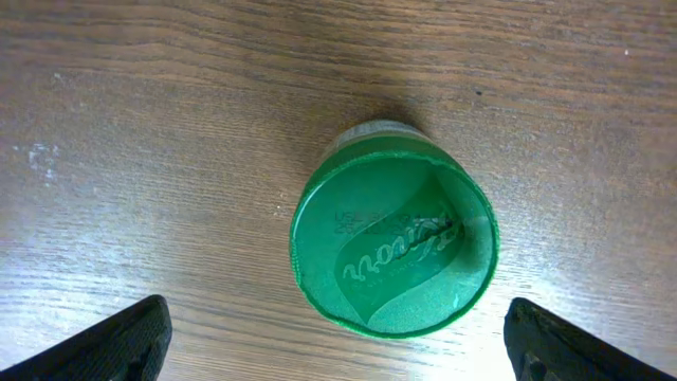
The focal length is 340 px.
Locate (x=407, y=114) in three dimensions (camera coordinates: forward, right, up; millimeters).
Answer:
(176, 37, 38)

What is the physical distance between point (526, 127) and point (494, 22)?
5.4 cm

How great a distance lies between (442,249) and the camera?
0.361 feet

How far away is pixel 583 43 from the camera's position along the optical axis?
160 mm

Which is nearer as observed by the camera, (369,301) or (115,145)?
(369,301)

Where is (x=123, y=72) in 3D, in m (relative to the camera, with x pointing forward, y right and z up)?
(0.181, -0.113, 0.062)

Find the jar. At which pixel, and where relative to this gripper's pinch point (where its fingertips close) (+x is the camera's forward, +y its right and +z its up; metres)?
(394, 246), offset (0.017, 0.019, 0.016)

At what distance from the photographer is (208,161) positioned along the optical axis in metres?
0.192

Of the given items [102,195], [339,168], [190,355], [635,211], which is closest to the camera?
[339,168]

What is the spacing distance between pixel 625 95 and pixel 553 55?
4.1 cm

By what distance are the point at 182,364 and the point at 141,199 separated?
0.122 meters

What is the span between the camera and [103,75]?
0.182 meters

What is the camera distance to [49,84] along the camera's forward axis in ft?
0.608

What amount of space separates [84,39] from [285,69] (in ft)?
0.350

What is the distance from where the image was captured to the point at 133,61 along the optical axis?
17.8cm

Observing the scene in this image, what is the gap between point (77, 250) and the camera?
216 mm

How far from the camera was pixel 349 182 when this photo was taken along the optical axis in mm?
105

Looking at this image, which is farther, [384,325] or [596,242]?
[596,242]
